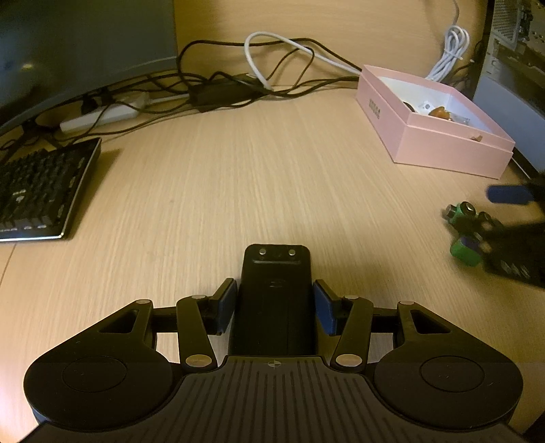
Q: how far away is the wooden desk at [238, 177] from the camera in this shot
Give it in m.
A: 0.259
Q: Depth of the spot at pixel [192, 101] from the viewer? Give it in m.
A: 0.356
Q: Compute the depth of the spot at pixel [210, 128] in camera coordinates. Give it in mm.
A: 329
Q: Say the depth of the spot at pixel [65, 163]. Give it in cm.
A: 22.5
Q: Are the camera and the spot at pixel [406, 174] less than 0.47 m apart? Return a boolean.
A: True
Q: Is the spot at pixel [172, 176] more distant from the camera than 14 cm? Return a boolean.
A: True
